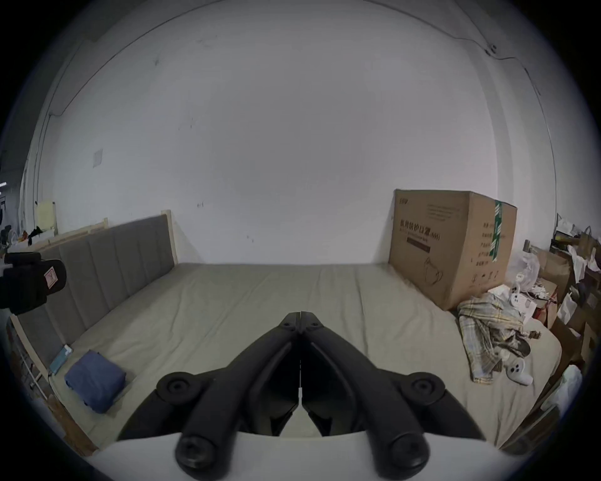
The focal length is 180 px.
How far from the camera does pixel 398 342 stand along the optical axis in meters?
0.443

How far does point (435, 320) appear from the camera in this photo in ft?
1.660

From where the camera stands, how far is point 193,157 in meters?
0.931

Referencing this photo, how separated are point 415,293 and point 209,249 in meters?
1.226

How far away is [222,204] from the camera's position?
3.335 feet

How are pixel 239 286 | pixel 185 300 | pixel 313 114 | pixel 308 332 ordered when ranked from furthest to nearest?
pixel 313 114 > pixel 239 286 > pixel 185 300 > pixel 308 332

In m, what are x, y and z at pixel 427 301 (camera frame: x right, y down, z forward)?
(0.568, 0.272, 0.634)

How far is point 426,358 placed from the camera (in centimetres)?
35.4

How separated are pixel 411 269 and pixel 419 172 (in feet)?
2.156

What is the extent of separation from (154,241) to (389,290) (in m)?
1.327

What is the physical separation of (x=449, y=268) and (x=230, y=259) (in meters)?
1.202

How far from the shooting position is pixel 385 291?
75.3cm

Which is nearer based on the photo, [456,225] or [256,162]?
[456,225]

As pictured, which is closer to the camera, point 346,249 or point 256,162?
point 256,162

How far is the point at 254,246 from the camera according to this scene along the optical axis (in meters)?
1.086

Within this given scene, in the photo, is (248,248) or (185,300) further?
(248,248)

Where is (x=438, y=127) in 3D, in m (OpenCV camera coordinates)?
(1.020, -0.834, 0.870)

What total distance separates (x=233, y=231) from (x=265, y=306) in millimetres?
579

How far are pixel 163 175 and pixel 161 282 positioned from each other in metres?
0.730

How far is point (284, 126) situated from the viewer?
0.910 m

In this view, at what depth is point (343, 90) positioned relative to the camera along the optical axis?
2.762ft

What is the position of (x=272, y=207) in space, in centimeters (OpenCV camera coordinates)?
(-16.7, -19.6, 103.2)

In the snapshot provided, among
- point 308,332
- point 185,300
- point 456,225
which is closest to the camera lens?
point 308,332
